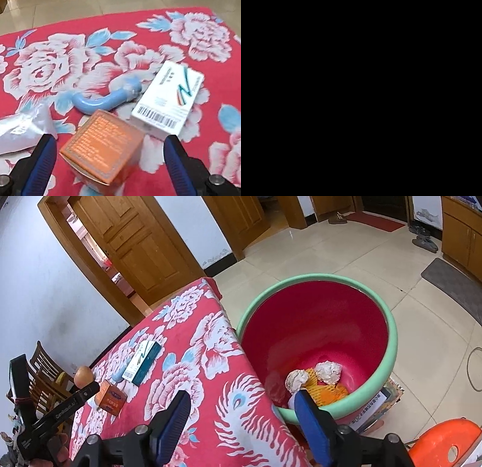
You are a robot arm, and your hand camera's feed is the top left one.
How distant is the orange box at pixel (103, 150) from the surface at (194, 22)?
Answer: About 28.9cm
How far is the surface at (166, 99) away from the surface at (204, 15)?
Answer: About 23.9cm
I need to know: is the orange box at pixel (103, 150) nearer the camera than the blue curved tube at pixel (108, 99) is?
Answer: Yep
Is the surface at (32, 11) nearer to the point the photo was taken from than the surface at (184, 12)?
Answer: Nope
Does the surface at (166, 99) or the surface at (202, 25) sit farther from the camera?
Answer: The surface at (202, 25)
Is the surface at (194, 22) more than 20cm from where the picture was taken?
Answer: Yep
